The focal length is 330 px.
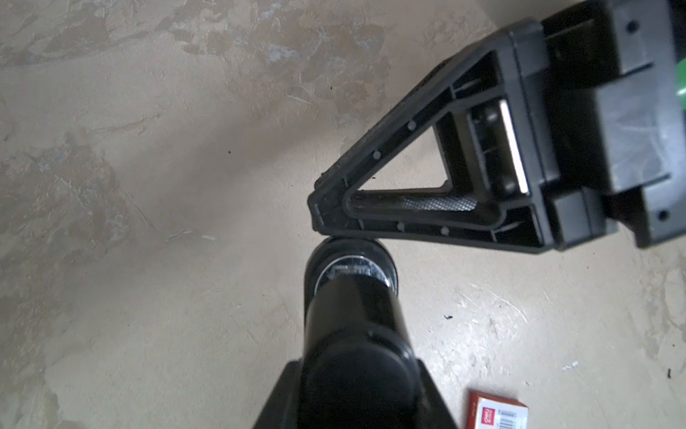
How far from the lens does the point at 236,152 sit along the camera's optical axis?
0.776 ft

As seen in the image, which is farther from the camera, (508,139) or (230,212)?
(230,212)

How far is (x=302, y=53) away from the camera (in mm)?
252

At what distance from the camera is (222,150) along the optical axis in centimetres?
23.5

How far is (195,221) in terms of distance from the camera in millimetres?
228

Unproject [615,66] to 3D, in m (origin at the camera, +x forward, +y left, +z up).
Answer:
(0.075, -0.066, 0.034)

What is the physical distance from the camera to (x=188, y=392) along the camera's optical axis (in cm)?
21.7

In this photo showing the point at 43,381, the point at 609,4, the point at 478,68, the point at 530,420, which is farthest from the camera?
the point at 530,420

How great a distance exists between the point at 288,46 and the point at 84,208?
0.176m

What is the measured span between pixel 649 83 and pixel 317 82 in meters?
0.211

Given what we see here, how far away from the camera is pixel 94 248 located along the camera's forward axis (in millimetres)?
217

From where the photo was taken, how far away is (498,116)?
0.095 metres

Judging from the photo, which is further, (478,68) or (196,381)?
(196,381)

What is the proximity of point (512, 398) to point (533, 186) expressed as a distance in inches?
8.43

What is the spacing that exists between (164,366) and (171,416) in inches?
1.11

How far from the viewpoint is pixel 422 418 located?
0.239 feet

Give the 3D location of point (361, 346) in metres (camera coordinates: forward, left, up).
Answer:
(0.071, -0.004, -0.026)

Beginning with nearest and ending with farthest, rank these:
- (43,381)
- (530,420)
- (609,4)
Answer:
1. (609,4)
2. (43,381)
3. (530,420)

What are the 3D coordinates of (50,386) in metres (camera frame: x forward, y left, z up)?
(0.207, 0.173, -0.095)

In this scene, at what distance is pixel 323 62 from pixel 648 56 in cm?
21.6

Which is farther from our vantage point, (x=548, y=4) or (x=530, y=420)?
(x=530, y=420)

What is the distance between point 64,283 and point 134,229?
4.9 centimetres

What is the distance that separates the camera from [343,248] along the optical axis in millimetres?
125
